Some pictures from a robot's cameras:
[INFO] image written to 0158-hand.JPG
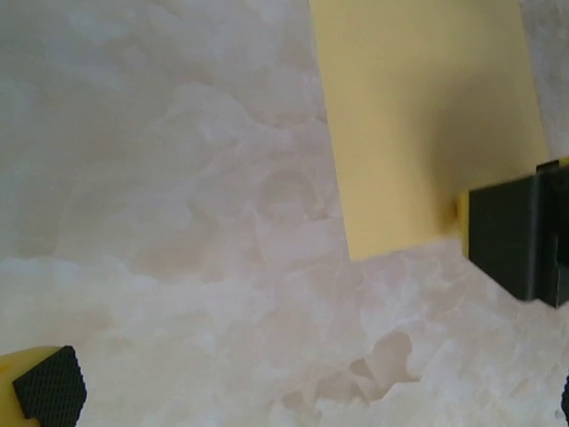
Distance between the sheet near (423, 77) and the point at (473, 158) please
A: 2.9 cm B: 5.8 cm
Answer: B
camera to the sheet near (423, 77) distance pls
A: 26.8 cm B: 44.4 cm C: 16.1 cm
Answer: A
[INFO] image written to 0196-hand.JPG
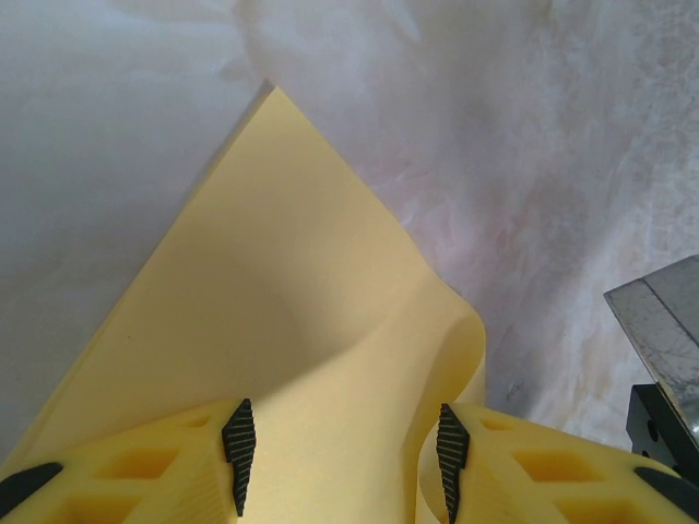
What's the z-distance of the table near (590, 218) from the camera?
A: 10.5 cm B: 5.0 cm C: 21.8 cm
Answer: C
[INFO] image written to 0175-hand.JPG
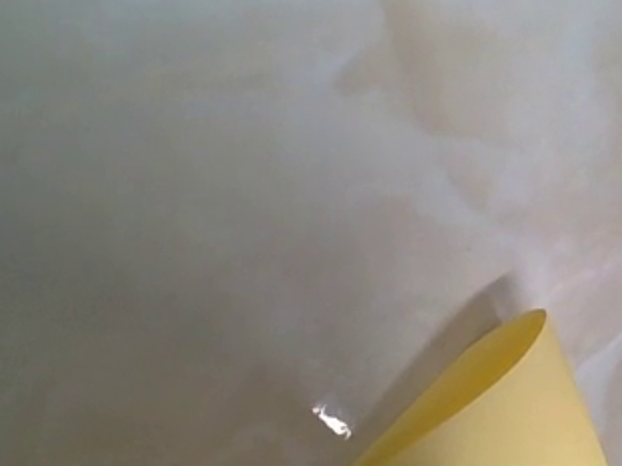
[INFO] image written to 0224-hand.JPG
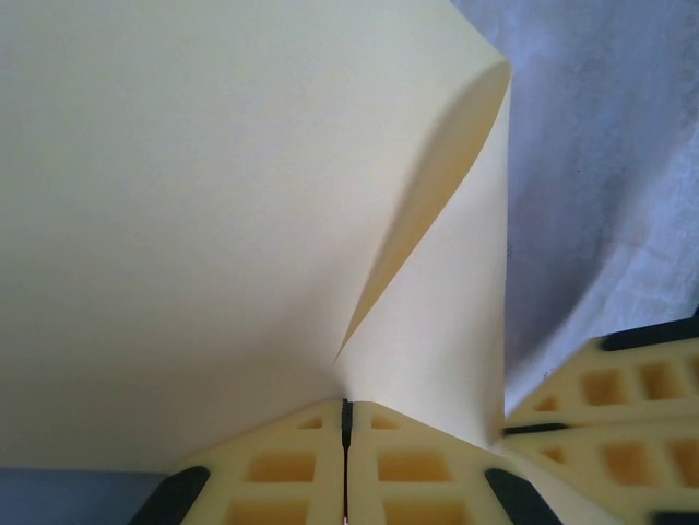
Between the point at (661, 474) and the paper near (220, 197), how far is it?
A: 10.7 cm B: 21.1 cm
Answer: A
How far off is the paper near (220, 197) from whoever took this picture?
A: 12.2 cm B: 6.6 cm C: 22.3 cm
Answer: B
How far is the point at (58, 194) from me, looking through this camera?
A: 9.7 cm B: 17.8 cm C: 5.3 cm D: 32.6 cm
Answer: C
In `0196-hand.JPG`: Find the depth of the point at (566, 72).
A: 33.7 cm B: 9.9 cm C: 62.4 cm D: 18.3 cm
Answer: D
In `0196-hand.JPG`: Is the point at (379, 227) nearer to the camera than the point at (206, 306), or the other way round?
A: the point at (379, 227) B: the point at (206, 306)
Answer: B
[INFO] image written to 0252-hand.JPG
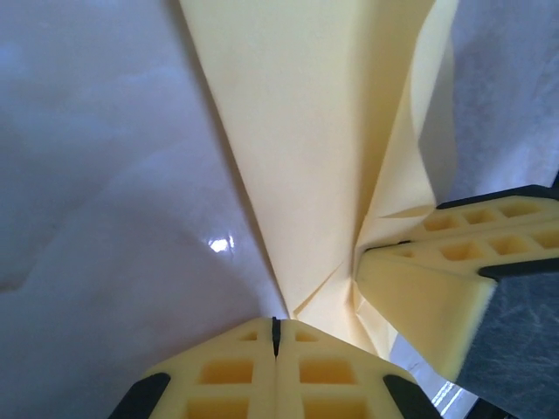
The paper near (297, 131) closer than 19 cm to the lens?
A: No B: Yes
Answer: B
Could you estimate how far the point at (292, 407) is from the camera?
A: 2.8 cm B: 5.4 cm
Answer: B
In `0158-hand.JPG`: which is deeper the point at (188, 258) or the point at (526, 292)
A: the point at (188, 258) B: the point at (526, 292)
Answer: B
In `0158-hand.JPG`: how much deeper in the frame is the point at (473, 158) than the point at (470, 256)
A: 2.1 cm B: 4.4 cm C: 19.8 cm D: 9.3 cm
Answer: B
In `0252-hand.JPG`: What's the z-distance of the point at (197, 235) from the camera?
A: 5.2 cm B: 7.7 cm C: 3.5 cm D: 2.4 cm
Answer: B
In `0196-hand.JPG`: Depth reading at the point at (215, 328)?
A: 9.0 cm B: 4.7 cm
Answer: A
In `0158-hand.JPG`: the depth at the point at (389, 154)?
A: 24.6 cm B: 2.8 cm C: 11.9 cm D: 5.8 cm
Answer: A
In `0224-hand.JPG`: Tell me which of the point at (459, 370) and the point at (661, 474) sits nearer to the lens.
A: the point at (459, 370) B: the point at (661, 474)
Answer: B
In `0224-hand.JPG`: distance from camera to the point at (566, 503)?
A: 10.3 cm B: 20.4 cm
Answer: A
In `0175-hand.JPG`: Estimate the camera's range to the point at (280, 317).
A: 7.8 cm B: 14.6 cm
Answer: A
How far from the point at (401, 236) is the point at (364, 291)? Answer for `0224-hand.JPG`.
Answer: 1.5 cm
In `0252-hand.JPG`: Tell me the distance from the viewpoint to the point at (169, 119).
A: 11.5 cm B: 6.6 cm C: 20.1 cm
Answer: B
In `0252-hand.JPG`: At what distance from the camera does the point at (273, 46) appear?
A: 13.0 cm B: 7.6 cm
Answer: B
